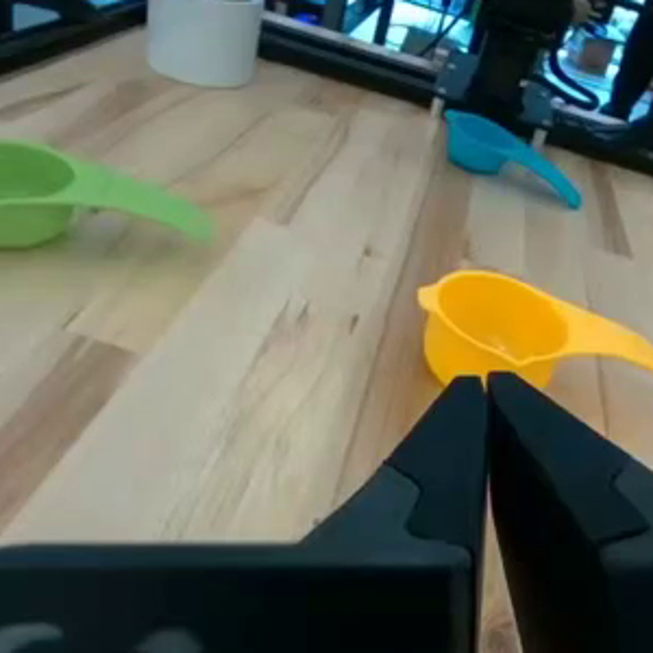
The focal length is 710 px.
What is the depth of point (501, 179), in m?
0.618
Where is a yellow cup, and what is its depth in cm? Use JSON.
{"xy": [503, 325], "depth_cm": 36.1}
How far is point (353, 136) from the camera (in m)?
0.610
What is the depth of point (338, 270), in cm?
41.7
